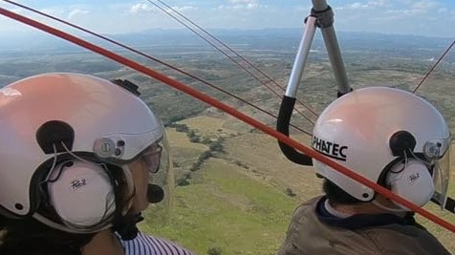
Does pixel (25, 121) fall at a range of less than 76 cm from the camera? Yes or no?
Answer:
No
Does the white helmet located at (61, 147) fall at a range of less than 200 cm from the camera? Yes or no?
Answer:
Yes
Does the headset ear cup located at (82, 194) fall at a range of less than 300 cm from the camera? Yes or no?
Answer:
Yes
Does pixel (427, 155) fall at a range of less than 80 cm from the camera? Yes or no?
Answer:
No
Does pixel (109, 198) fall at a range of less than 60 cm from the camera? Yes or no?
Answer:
No
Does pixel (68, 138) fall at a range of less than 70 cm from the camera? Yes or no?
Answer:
No
